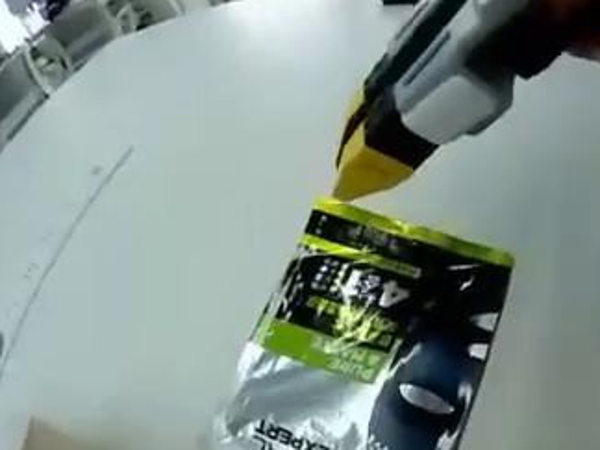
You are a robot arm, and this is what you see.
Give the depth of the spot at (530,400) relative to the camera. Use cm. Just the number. 14.2
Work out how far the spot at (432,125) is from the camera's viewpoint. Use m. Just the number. 0.131
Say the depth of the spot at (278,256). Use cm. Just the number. 23.6
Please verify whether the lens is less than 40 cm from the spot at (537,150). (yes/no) yes
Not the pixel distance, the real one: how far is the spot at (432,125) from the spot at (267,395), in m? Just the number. 0.145
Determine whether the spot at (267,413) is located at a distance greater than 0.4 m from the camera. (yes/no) no
